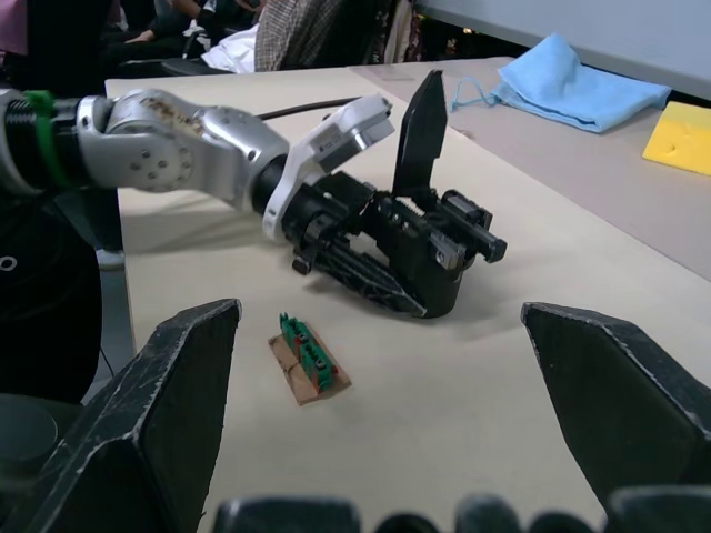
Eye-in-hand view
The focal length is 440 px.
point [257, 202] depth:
290 mm.
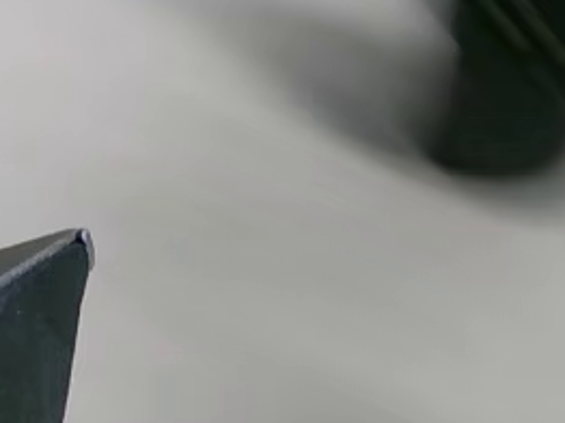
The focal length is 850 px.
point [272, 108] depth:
230 mm.
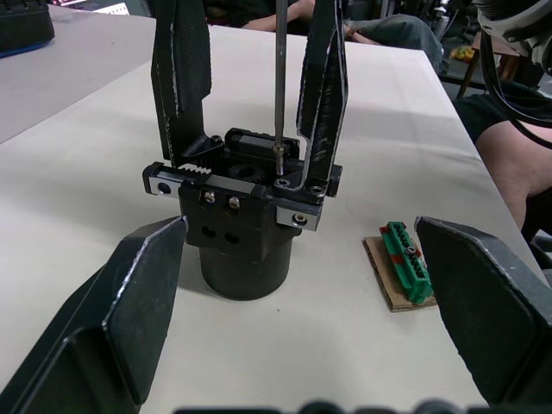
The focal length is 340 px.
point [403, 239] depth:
187 mm.
